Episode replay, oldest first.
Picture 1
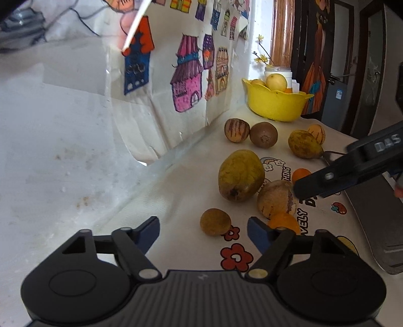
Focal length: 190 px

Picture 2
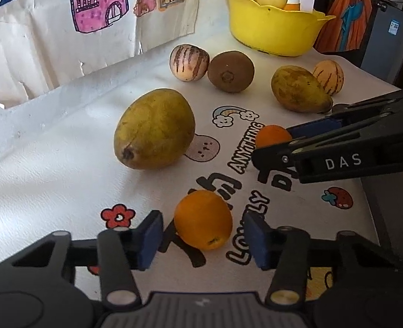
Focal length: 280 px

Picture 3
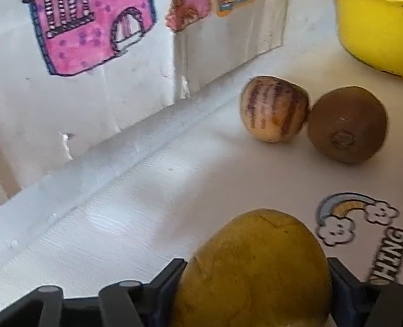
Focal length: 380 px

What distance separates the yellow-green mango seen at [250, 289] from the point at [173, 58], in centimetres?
about 16.0 cm
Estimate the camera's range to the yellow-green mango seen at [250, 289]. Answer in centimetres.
about 10.5 cm
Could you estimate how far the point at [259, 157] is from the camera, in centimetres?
about 25.0 cm
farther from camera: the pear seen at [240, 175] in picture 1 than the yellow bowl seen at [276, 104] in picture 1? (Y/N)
N
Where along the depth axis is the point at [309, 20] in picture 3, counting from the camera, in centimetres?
about 41.2 cm
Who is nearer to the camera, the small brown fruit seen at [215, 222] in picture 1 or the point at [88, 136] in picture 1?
the point at [88, 136] in picture 1
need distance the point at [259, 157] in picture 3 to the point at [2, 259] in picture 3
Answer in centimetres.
about 17.3 cm
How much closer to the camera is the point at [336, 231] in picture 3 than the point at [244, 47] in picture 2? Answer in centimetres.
29.2 cm
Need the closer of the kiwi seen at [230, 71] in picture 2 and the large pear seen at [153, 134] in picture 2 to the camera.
the large pear
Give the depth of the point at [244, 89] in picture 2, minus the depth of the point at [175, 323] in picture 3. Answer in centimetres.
22.2 cm
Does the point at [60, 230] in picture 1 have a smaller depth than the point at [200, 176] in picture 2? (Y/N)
Y
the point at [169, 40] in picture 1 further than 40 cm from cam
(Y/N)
N
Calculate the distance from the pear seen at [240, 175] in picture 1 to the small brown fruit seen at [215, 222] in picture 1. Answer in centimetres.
about 5.7 cm
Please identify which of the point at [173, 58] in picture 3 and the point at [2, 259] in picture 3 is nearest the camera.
the point at [2, 259] in picture 3
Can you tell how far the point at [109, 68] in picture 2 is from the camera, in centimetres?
about 27.6 cm
